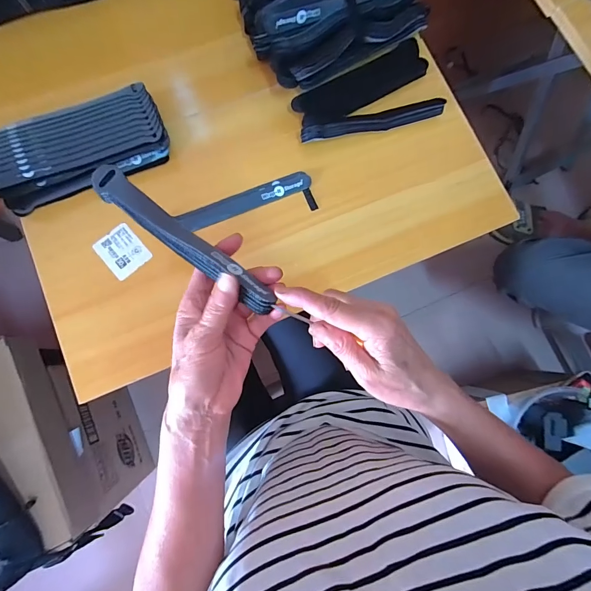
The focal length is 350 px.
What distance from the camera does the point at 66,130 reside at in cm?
40.3

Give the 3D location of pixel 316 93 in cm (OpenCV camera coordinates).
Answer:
(2.7, -26.5, 45.7)

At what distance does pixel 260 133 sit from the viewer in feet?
1.549

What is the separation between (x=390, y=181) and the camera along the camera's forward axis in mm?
470

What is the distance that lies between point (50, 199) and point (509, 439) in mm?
554

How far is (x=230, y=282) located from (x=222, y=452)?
146 mm

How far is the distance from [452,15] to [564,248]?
32.66 inches

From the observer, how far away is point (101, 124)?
1.347ft

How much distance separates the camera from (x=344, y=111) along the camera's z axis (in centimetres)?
47.5

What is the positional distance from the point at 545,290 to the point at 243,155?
0.593 m

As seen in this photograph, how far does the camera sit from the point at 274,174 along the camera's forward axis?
18.07 inches

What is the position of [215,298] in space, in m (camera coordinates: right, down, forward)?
(-0.060, 0.002, 0.257)

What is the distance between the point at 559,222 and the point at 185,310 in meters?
1.026

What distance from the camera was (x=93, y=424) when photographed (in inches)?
26.42

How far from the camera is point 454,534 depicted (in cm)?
20.5

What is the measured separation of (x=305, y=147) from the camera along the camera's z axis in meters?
0.466

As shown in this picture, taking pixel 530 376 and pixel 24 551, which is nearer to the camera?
pixel 24 551

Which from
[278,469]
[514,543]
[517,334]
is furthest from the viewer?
[517,334]

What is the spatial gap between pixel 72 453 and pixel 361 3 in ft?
2.543

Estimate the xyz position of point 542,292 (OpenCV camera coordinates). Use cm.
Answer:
(45.4, -0.7, 65.8)

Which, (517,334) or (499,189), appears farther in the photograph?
(517,334)

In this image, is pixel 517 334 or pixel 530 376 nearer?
pixel 530 376

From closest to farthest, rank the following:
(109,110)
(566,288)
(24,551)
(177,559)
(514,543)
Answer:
(514,543), (177,559), (109,110), (24,551), (566,288)
